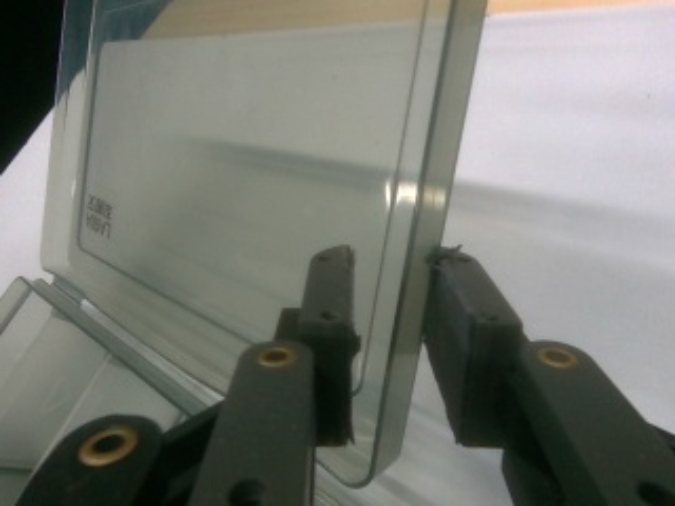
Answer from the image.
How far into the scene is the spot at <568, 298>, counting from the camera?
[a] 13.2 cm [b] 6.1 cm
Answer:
[a]
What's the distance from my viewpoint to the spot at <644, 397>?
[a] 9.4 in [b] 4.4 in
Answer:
[b]
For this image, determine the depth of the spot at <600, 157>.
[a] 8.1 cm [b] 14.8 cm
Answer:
[b]
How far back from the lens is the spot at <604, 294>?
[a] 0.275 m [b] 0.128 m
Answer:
[b]
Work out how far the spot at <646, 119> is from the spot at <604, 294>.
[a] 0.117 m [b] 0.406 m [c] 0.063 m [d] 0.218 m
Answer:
[c]
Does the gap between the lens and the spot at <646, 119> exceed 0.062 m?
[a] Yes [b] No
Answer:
[a]
